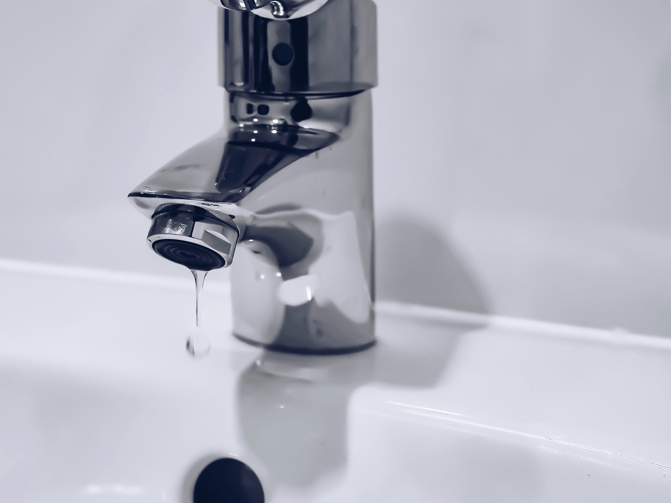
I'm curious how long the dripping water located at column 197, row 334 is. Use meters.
0.031 m
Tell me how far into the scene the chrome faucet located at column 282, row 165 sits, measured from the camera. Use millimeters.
341 mm
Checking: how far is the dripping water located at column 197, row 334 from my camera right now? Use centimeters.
40.6 cm
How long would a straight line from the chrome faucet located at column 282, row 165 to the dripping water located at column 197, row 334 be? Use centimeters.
9.1 cm
